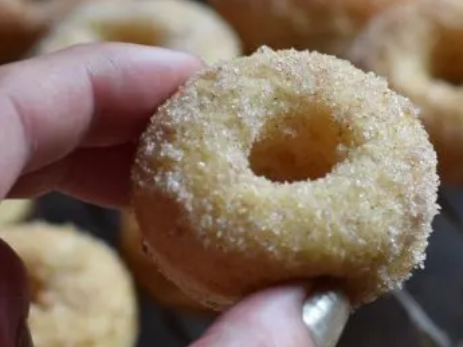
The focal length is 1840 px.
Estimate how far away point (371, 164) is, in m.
0.284
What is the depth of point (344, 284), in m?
0.283
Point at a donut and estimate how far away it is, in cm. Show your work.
Position in the image: (285, 178)
Endpoints: (132, 181), (435, 176)
Apparent size = sqrt((435 - 132)**2 + (181 - 176)**2) = 303 px
True size ~ 4.7 cm
Distance from the camera = focal length * true size / apparent size = 1840 * 4.7 / 303 = 28.5 cm
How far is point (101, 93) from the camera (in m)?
0.301
